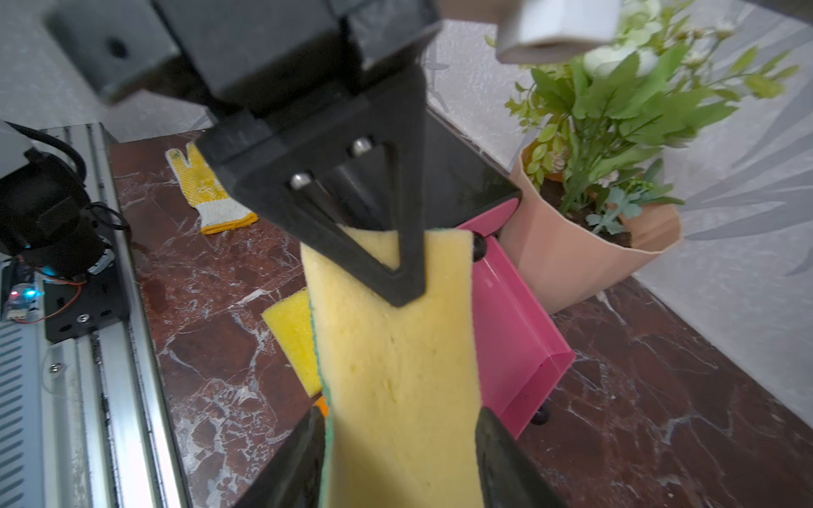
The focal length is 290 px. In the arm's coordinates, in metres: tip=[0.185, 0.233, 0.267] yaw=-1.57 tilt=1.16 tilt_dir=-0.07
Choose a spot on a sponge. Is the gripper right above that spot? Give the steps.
Sponge: pixel (396, 352)
Spot straight below the gripper: (395, 425)
Error right in the picture ~ -0.001 m
Error up in the picture ~ 0.023 m
Picture right, in the arm's axes = (cos(yaw), sin(yaw)) = (cos(-1.57), sin(-1.57)) = (0.001, -1.000)
Picture up, in the arm's axes = (-sin(yaw), cos(yaw)) = (1.000, 0.001)
Move = error right * picture right + error up * picture up = -0.001 * (0.001, -1.000) + 0.023 * (1.000, 0.001) = (0.023, 0.001) m
Goal = tip + move = (0.185, 0.233) + (0.023, 0.001) = (0.208, 0.234) m
Distance to move = sqrt(0.023**2 + 0.001**2) = 0.023 m
Lined up (within 0.02 m)? 0.023 >= 0.02, so no
